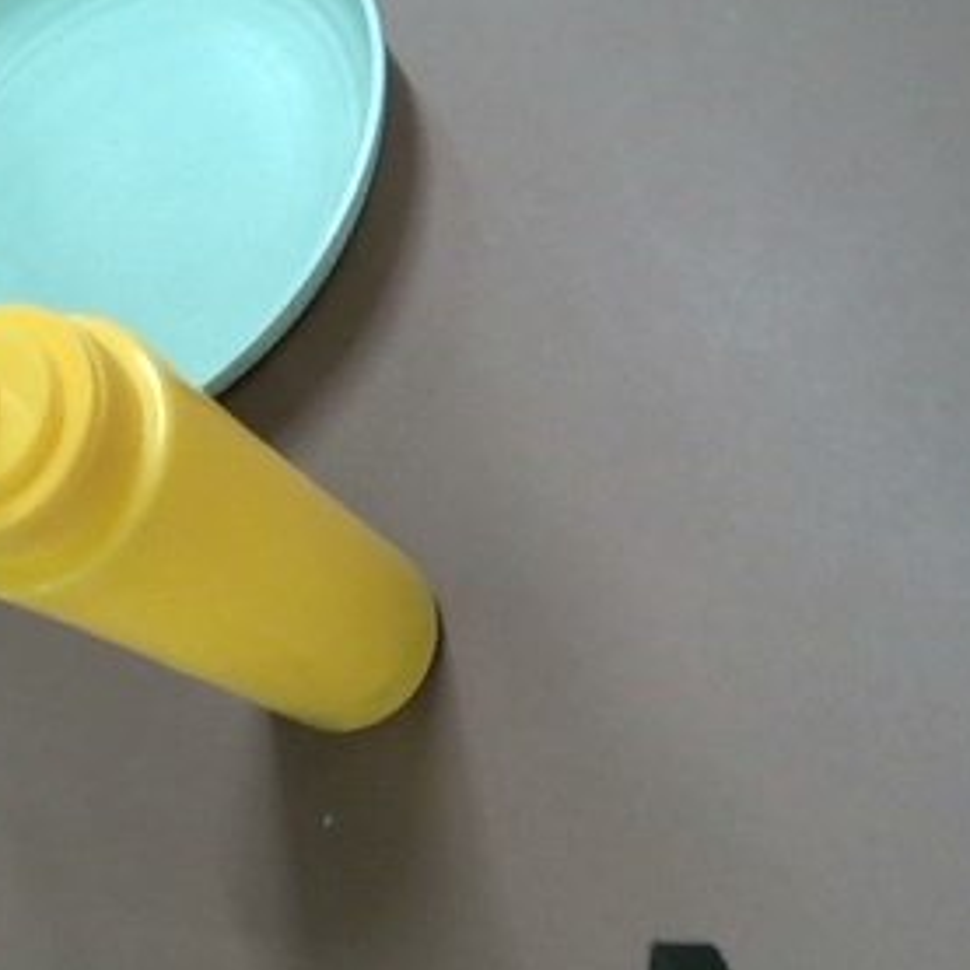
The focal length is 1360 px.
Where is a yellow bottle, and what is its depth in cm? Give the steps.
Position in the image: (75, 481)
Edge pixels: (28, 605), (125, 334)
Span in the image = sqrt((125 - 28)**2 + (605 - 334)**2) = 288 px
Actual span ~ 4.4 cm
Depth = focal length * actual span / span in the image = 1360 * 4.4 / 288 = 20.8 cm
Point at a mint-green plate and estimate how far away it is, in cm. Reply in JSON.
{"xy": [127, 131], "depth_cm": 42.2}
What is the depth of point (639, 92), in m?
0.35
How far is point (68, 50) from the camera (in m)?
0.44
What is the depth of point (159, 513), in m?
0.20
